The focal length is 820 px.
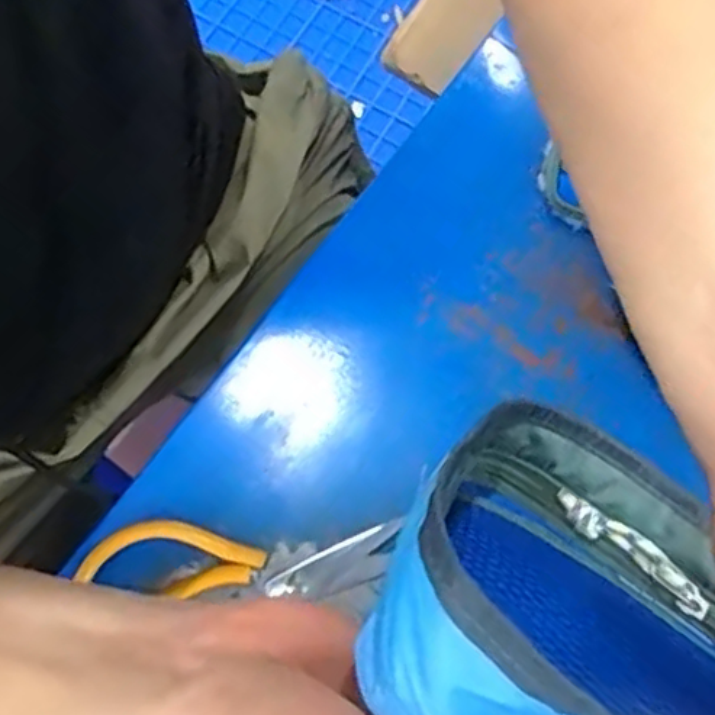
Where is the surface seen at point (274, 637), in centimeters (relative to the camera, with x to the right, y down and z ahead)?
(-2.4, 8.1, 24.7)

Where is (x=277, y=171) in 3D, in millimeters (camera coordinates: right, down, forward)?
(-52, -122, 533)

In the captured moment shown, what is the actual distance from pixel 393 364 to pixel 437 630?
0.320 m

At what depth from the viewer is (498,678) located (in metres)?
0.198

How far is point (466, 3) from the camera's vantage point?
577 millimetres

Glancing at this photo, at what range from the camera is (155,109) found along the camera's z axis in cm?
49.9

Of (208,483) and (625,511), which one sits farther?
(208,483)

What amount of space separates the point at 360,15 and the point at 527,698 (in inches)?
34.62

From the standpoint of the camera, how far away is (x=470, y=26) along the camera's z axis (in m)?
0.572

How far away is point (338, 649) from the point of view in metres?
0.251

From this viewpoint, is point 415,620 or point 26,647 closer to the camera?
point 415,620

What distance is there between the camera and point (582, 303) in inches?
20.38

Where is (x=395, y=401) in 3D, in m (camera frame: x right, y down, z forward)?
(0.024, 0.027, 0.510)

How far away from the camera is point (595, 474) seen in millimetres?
321

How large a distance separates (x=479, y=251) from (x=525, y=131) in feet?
0.292

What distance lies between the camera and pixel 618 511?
12.74 inches

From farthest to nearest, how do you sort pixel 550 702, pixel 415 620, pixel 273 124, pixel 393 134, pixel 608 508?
1. pixel 393 134
2. pixel 273 124
3. pixel 608 508
4. pixel 415 620
5. pixel 550 702

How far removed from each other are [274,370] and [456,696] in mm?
354

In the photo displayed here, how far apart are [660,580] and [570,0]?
0.215 metres

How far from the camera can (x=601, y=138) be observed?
237 mm

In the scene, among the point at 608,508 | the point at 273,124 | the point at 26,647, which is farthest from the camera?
the point at 273,124

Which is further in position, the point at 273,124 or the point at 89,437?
the point at 273,124

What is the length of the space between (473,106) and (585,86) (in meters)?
0.337
